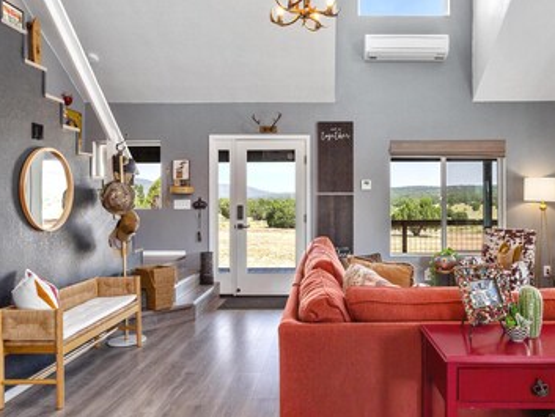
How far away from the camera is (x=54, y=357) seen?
12.5 feet

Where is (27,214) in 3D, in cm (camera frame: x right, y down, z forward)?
(-164, 4, 355)

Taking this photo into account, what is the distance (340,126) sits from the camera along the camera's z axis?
672 centimetres

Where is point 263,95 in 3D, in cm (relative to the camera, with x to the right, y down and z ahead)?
(-17, -149, 677)

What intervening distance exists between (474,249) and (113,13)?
17.5 ft

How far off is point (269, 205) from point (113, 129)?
2.58 metres

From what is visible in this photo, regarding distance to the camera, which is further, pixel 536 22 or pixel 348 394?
pixel 536 22

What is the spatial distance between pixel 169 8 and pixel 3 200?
3328mm

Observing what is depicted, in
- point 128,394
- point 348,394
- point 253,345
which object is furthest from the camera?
point 253,345

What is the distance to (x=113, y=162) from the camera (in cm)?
483

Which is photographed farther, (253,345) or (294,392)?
(253,345)

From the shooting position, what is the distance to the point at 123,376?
3.76m

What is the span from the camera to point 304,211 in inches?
269

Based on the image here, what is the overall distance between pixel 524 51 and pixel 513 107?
1051 mm

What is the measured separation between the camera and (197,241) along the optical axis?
6.95 m

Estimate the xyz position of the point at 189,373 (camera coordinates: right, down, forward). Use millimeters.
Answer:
(-629, 1200, 3797)

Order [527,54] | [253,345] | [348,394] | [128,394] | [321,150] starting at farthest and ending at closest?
[321,150], [527,54], [253,345], [128,394], [348,394]

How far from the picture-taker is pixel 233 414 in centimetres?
305

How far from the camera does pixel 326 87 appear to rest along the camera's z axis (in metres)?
6.55

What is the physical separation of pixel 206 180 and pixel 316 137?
1575 mm

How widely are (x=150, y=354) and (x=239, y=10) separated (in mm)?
3791

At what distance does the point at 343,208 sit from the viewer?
6.76 meters

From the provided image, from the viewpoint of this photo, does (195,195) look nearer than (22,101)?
No
